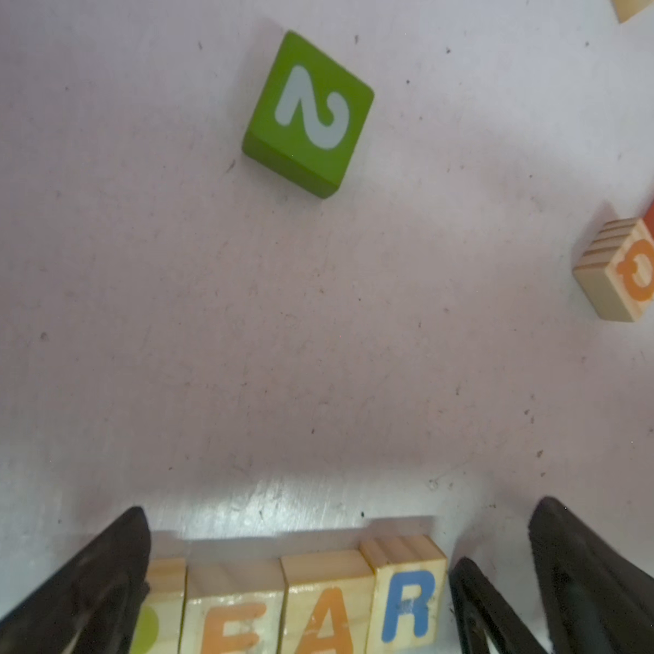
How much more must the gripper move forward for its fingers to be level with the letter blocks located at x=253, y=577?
approx. 6 millimetres
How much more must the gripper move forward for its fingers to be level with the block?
approx. 8 millimetres
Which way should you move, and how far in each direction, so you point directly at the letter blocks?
22 millimetres to the left and 31 millimetres down
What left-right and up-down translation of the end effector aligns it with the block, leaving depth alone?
0 millimetres to the left and 34 millimetres down
